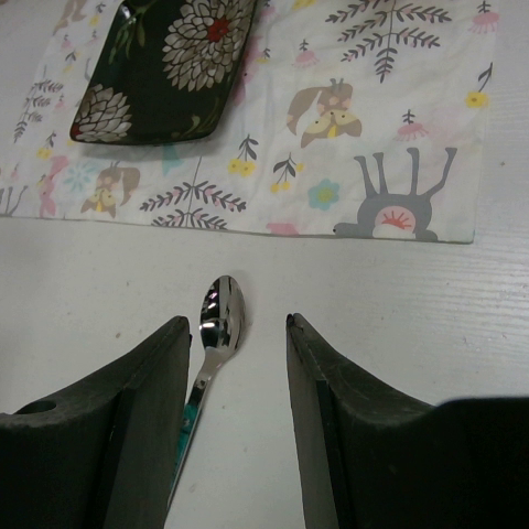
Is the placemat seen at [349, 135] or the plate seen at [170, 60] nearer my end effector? Relative to the fingertips, the closer of the placemat seen at [349, 135] and the plate seen at [170, 60] is the placemat.
